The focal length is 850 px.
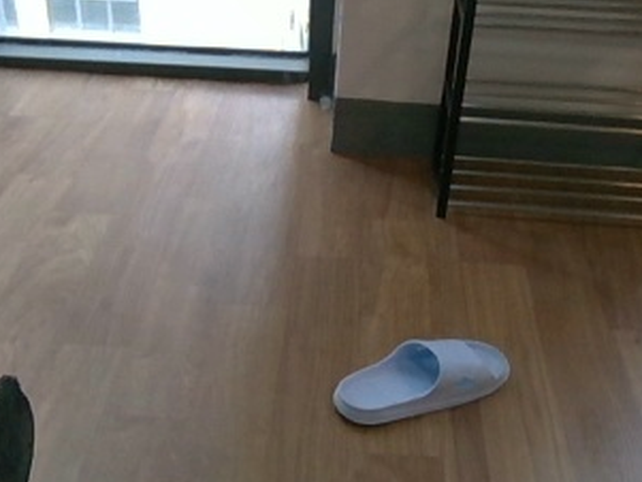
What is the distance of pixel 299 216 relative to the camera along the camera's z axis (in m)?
1.269

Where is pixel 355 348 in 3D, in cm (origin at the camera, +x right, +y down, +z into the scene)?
(4.0, 12.7, 100.8)

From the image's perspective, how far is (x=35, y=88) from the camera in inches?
66.02

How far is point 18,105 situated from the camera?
160.4cm

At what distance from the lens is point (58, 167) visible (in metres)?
1.391

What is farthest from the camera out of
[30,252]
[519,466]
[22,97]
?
[22,97]

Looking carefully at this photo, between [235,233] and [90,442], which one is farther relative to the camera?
[235,233]

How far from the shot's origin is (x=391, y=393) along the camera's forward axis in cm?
91.8

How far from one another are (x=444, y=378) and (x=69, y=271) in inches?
20.98

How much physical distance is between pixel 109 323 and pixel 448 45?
0.719 metres

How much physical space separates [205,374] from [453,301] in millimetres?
332

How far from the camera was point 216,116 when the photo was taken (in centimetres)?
157.2

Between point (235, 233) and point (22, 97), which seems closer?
point (235, 233)

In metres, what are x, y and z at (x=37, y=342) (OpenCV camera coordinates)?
(-0.340, 0.122, 1.012)

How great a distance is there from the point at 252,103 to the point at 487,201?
20.87 inches

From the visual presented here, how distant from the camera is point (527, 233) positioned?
1241mm

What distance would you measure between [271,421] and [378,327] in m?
0.205

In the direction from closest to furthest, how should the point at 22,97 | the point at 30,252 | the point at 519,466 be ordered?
the point at 519,466
the point at 30,252
the point at 22,97

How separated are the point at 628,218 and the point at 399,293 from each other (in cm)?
41.1

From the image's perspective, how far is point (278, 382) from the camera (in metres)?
0.957

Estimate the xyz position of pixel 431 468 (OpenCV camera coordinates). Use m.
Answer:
(0.110, 0.226, 0.855)

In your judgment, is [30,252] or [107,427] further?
[30,252]

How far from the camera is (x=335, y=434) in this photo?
89.1cm
